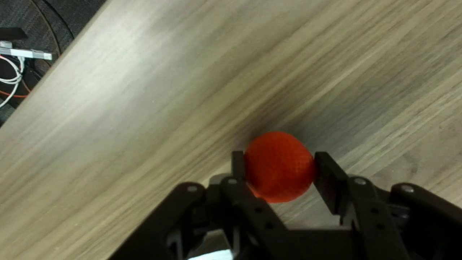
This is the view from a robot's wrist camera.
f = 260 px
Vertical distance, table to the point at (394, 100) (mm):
0
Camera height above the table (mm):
169
